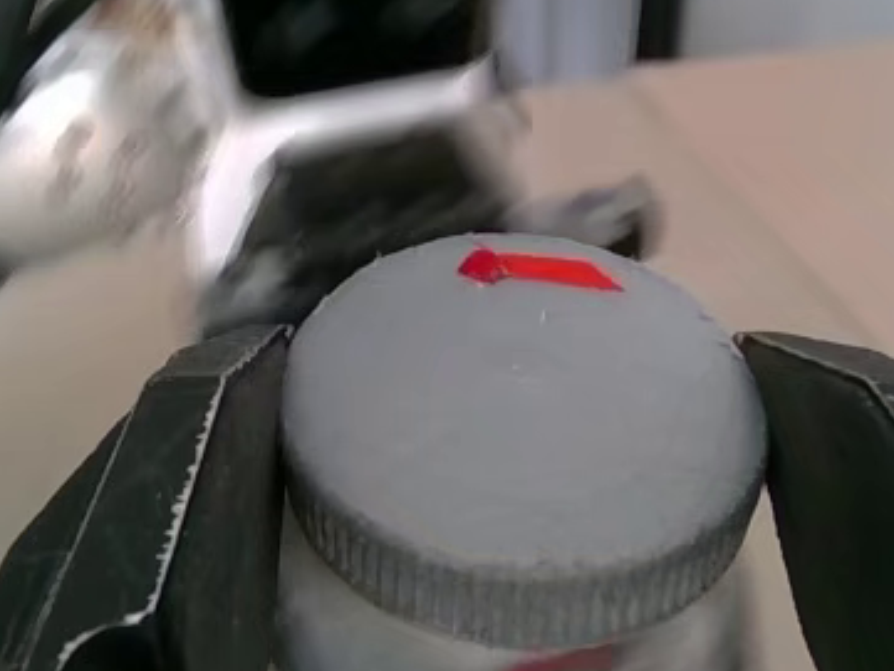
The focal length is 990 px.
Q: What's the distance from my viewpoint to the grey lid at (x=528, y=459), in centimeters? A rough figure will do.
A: around 9cm
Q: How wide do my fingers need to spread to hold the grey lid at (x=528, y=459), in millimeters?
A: around 44mm
